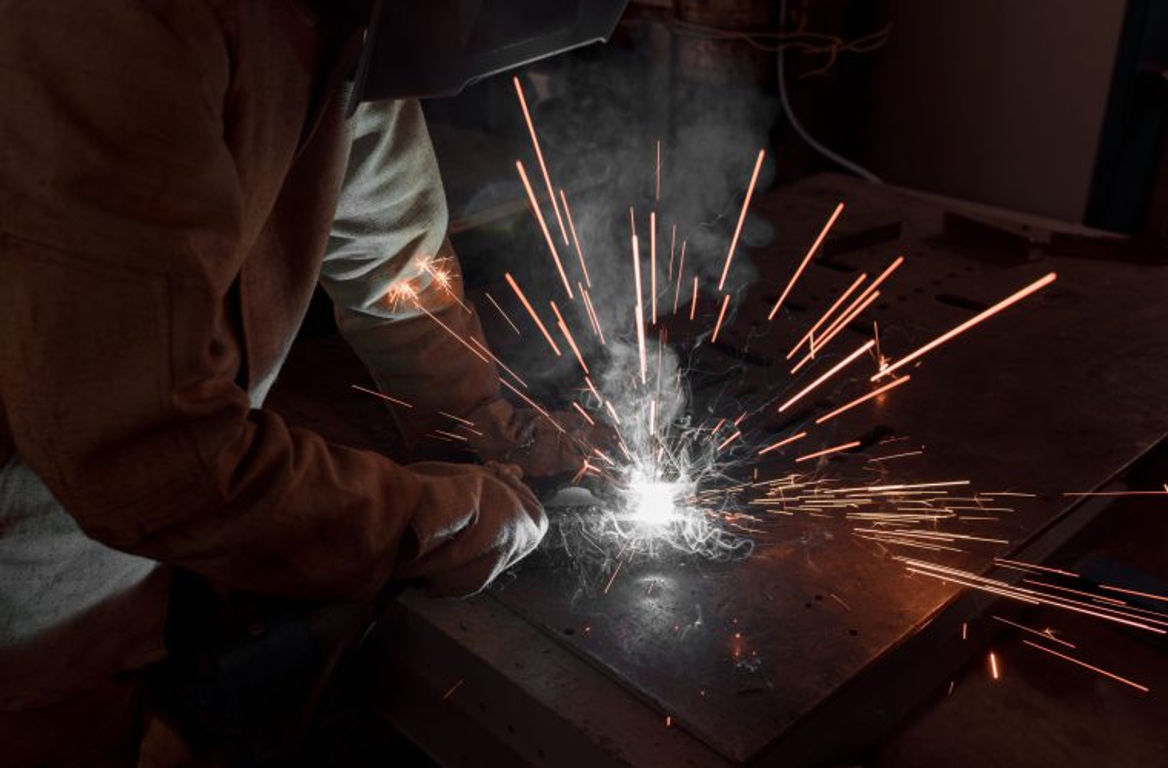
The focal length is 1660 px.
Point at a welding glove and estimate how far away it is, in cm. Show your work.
Location: (538, 440)
Opposite edges: (475, 429), (610, 450)
Size in the image = √((610 − 475)² + (450 − 429)²) = 137 px
True size ≈ 17.0 cm
Distance = focal length × true size ÷ size in the image = 1660 × 17.0 ÷ 137 = 206.0 cm
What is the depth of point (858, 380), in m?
2.21
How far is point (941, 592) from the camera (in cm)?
178.8
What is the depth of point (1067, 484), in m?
1.96
